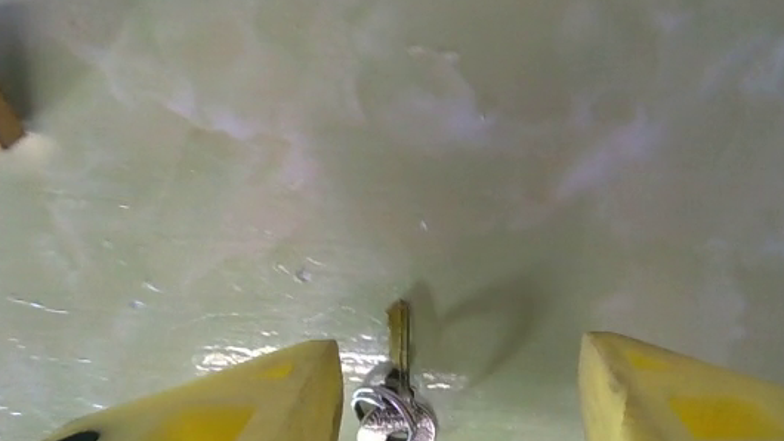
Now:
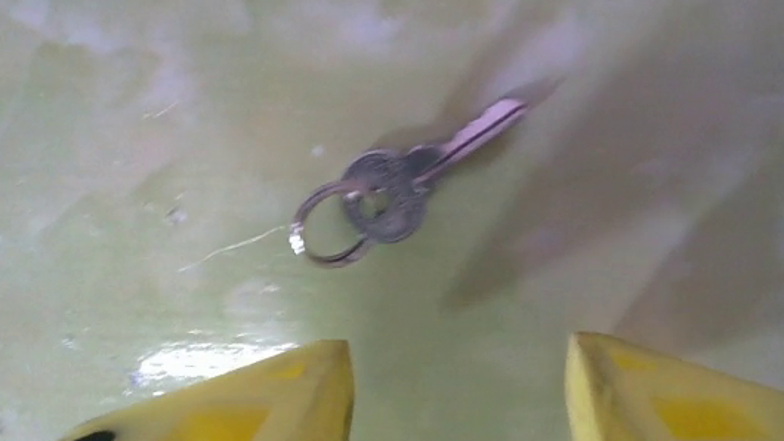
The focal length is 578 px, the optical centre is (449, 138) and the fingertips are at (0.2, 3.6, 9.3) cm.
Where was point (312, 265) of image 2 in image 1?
[419, 320]
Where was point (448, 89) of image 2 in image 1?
[535, 176]
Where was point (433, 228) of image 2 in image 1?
[523, 291]
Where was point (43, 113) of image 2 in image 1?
[193, 187]
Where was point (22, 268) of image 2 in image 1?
[177, 313]
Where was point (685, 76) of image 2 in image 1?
[744, 168]
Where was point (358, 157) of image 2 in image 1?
[458, 231]
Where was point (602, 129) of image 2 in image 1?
[669, 211]
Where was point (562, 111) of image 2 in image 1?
[635, 195]
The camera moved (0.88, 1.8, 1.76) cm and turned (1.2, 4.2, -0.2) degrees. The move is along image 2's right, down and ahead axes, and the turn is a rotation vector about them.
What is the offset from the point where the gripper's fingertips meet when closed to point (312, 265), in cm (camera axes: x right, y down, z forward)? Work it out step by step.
Same point in image 1: (419, 320)
Lens distortion: small
Without the rotation = (419, 320) rotated by (-1.2, -4.2, 0.2) degrees = (375, 334)
Parallax in y = 334 - 265 = 69 px
Pixels from centre = 334 - 138 = 196 px
Depth = (focal length * move down - pixels from centre * move ahead) / parallax = (578 * 1.8 - 196 * 1.76) / 69 = (1040.4 - 344.96) / 69 = 695.44 / 69 = 10.1 cm
Right of the camera = (x - centre x) * depth / focal length = (312 - 449) * 10.1 / 578 = -2.4 cm
Down from the camera = (y - centre y) * depth / focal length = (265 - 138) * 10.1 / 578 = 2.2 cm
From the fingertips = (right, down, depth) - fingertips = (-2.4, 2.2, 10.1) - (0.2, 3.6, 9.3) = (-2.6, -1.4, 0.8) cm
Between the fingers? maybe
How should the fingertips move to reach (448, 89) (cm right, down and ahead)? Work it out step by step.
Same point in image 1: (535, 176)
Lens distortion: small
Without the rotation = (535, 176) rotated by (-1.2, -4.2, 0.2) degrees = (492, 188)
Parallax in y = 188 - 89 = 99 px
Pixels from centre = 188 - 138 = 50 px
Depth = (focal length * move down - pixels from centre * move ahead) / parallax = (578 * 1.8 - 50 * 1.76) / 99 = (1040.4 - 88) / 99 = 952.4 / 99 = 9.6 cm
Right of the camera = (x - centre x) * depth / focal length = (448 - 449) * 9.6 / 578 = 0.0 cm
Down from the camera = (y - centre y) * depth / focal length = (89 - 138) * 9.6 / 578 = -0.8 cm
From the fingertips = (right, down, depth) - fingertips = (0.0, -0.8, 9.6) - (0.2, 3.6, 9.3) = (-0.2, -4.4, 0.3) cm
Between the fingers? no
